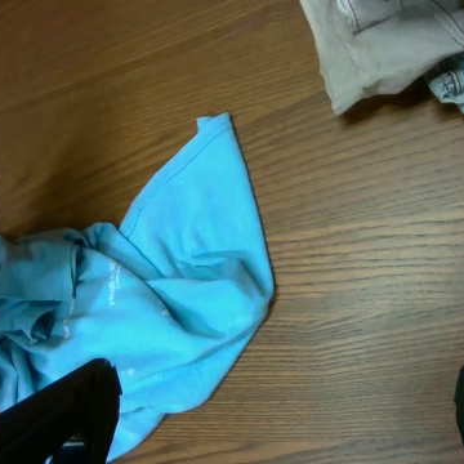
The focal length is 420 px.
How far is the shirt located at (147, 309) in front of your fingers, counting only the gripper's forward direction?
Answer: 21.2 cm
Right or left: which way to slide the gripper toward the shirt?
Answer: left
